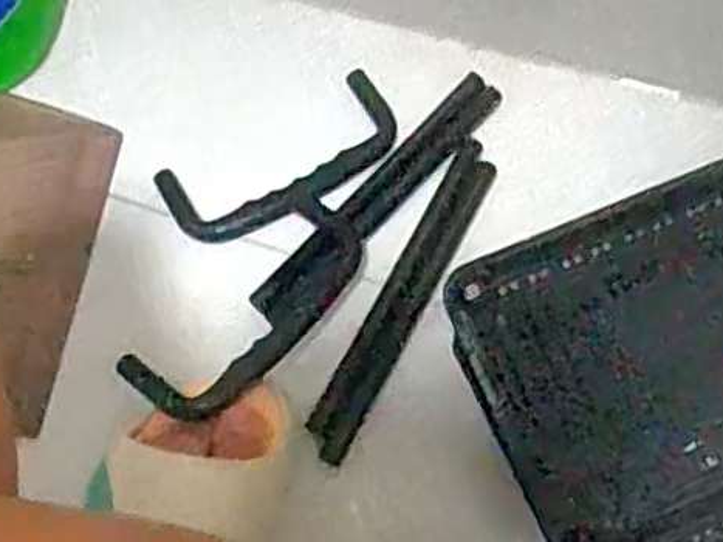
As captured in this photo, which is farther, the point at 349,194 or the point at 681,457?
the point at 349,194

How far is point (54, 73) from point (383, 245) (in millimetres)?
322

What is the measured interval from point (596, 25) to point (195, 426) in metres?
0.44

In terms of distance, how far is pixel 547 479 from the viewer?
649 millimetres

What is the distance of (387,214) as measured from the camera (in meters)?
0.75

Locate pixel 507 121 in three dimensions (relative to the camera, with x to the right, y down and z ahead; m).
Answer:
(0.118, -0.121, 0.778)

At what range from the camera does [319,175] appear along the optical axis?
0.76 metres

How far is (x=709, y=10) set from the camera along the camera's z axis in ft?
2.38

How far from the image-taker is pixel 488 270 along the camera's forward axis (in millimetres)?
652

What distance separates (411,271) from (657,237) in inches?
7.11

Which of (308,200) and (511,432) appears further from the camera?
(308,200)

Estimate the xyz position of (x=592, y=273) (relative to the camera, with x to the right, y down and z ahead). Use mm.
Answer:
(159, 2, 662)

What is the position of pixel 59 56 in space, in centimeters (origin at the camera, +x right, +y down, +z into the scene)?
(-25.9, -18.4, 82.6)

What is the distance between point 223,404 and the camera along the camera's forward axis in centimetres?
66.7

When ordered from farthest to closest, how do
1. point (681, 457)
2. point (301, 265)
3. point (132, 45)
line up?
point (132, 45) → point (301, 265) → point (681, 457)

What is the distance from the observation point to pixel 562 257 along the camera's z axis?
0.66m

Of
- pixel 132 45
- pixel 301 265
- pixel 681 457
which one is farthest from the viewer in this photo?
pixel 132 45

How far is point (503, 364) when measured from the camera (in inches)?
25.96

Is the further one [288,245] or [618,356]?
[288,245]

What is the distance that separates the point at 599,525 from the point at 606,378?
0.10 metres

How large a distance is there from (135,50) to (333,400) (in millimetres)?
354

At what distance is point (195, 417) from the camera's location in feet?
2.17

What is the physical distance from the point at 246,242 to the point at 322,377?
128 mm
